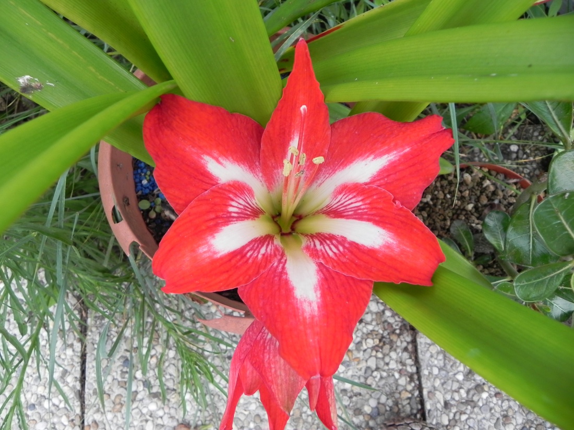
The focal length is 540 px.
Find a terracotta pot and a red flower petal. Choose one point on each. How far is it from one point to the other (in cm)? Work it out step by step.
Terracotta pot: pixel (136, 227), depth ≈ 42.0 cm
Red flower petal: pixel (296, 121), depth ≈ 26.7 cm
Gap across the image ≈ 13.3 cm
Depth gap = 42.0 − 26.7 = 15.3 cm
Total distance = √(gap across the image² + depth gap²) = √(13.3² + 15.3²) = 20.3 cm
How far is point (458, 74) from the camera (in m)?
0.240
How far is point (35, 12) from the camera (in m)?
0.263
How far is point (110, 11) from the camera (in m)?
0.279
